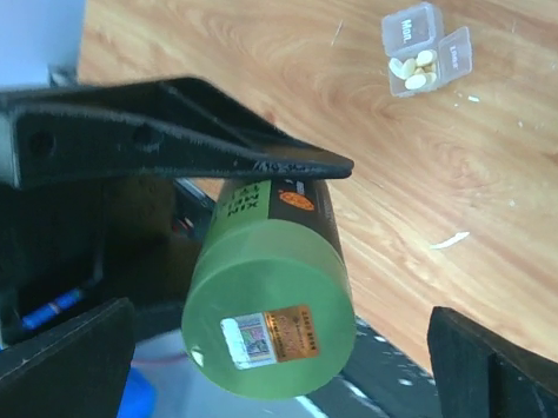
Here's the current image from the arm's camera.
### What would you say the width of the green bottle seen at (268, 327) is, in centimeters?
4.2 centimeters

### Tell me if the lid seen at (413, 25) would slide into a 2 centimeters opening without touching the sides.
no

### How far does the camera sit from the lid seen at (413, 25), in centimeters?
35.5 centimeters

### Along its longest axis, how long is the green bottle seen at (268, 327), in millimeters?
74 millimeters

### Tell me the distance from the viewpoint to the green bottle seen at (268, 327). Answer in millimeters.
140 millimeters

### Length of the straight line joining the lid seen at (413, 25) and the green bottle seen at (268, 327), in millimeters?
295 millimeters

